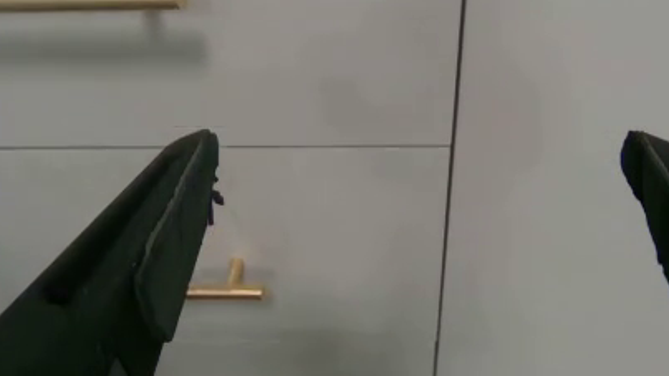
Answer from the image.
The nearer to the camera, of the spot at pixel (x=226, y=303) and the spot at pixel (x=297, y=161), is the spot at pixel (x=297, y=161).
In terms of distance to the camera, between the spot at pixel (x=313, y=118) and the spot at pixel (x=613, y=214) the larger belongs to the spot at pixel (x=613, y=214).
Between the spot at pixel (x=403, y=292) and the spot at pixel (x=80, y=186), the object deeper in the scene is the spot at pixel (x=403, y=292).
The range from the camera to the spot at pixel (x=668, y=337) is fifty-one centimetres.
